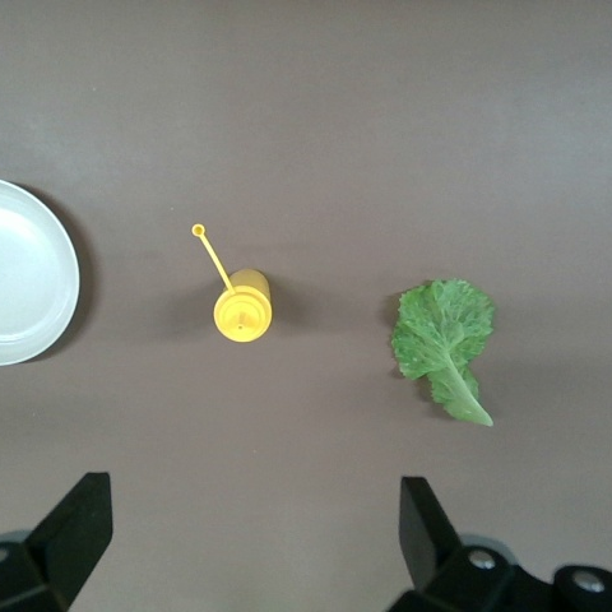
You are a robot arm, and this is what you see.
**If you cropped inward from the left edge of this photo, which would be cut off first, the yellow squeeze bottle at (242, 313) or the green lettuce leaf?**
the yellow squeeze bottle

**Poking the yellow squeeze bottle at (242, 313) so it drifts away from the green lettuce leaf: left or right side, as the camera sees it?**
right

